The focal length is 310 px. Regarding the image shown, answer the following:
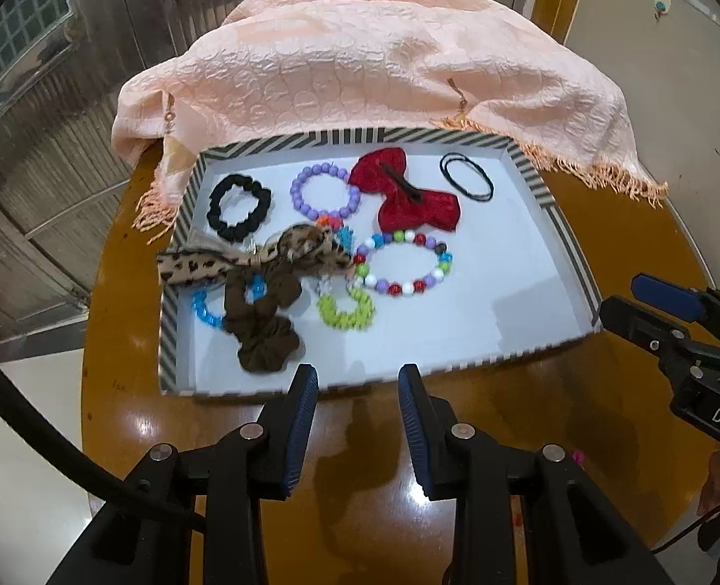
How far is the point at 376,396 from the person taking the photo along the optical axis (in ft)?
0.644

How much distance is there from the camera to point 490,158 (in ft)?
1.000

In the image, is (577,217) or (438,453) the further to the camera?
(577,217)

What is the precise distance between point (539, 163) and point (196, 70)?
418 mm

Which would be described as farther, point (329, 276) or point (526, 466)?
point (329, 276)

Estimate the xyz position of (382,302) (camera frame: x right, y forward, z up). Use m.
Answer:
(0.017, 0.224, -0.007)

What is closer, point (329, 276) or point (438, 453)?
point (438, 453)

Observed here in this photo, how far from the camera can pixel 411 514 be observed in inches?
6.32

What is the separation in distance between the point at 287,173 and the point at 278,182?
0.014 meters

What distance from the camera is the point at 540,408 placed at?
0.626ft

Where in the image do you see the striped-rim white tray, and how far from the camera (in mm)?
[554, 219], 240 mm

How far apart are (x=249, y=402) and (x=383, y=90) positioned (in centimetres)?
33.8

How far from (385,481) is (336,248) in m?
0.155

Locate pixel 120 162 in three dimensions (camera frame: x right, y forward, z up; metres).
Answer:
(-0.614, 0.553, 0.334)

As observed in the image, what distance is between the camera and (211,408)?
0.615 ft

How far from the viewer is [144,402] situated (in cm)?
18.4

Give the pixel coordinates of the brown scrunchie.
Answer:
(264, 329)

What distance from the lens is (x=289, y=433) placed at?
80 mm

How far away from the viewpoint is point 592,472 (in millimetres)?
162
